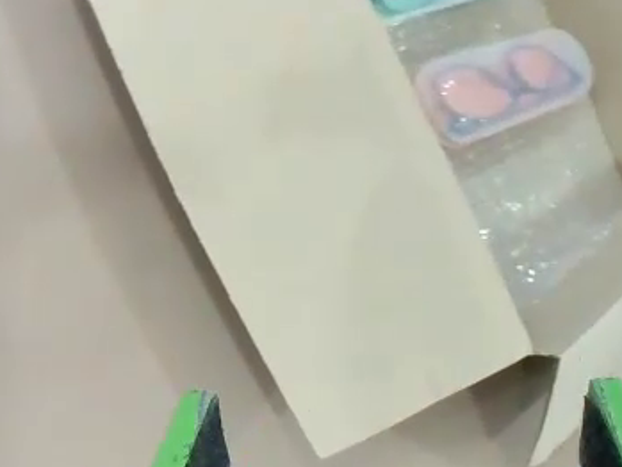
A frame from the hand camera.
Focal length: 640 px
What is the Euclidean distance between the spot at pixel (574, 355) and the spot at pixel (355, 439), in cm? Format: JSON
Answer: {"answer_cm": 13.4}
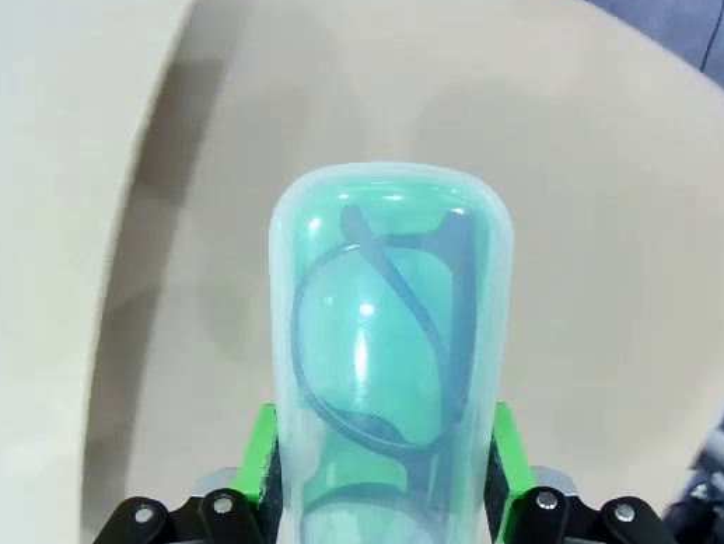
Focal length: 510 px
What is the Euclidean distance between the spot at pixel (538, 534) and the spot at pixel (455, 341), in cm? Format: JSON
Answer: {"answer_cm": 4.7}
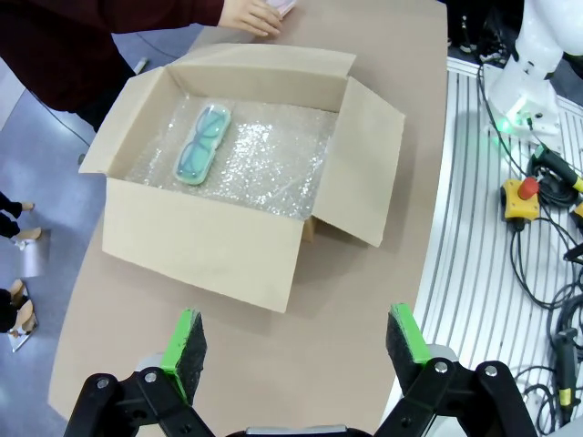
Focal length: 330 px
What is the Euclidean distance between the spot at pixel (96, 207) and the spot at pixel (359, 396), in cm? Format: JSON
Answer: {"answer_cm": 172.9}
